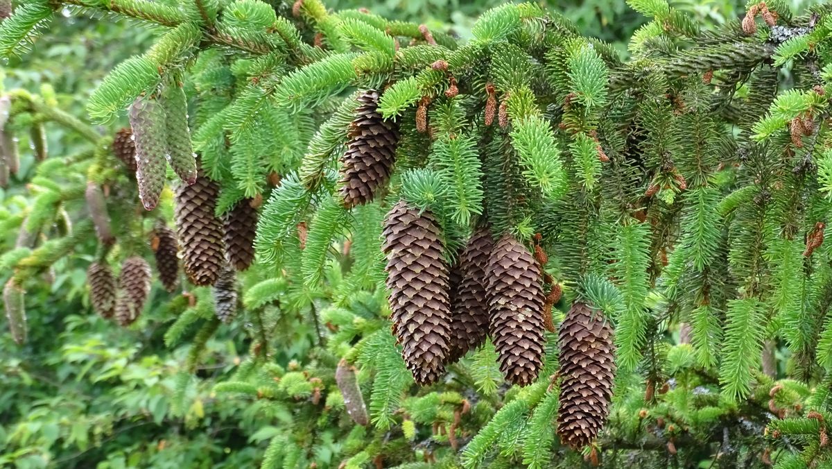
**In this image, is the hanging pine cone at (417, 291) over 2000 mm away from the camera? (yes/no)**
no

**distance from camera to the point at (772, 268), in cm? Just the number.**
97.6

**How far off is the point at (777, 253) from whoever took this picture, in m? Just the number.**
0.962

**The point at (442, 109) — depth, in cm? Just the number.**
90.1

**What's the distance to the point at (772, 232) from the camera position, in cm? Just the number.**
96.5

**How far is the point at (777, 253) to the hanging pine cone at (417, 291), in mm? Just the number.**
310

